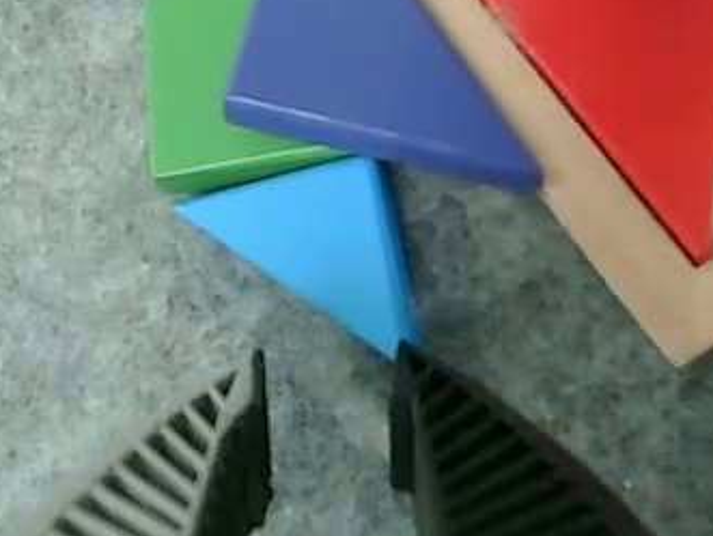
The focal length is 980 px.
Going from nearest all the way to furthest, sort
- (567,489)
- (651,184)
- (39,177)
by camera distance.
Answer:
1. (567,489)
2. (651,184)
3. (39,177)

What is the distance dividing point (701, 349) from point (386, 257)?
0.141 feet

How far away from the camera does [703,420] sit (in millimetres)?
132

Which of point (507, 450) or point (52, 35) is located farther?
point (52, 35)

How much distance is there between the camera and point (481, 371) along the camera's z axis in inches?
5.42

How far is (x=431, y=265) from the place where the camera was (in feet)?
0.464

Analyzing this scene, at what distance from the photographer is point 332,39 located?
0.138 meters

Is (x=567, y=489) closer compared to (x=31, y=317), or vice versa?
(x=567, y=489)

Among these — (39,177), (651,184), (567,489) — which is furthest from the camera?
(39,177)

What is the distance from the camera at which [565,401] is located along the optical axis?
0.443 feet

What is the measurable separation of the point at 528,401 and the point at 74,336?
0.070 m

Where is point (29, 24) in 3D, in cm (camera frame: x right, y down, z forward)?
(-5.8, -4.3, 17.1)

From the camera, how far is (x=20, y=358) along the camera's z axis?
0.154m

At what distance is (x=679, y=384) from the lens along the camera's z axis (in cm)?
13.3

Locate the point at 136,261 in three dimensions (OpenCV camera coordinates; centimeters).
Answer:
(-3.5, -0.1, 15.4)

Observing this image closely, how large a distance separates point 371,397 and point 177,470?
0.041 m

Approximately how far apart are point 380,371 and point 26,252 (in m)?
0.062

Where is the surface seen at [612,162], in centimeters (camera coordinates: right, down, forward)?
(3.5, -1.5, 13.5)

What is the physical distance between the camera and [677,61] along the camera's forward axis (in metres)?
0.135

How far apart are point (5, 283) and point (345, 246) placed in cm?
5.9

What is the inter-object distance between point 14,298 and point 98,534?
2.89 inches

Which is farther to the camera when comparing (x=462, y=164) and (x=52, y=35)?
(x=52, y=35)

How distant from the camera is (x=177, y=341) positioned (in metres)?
0.149
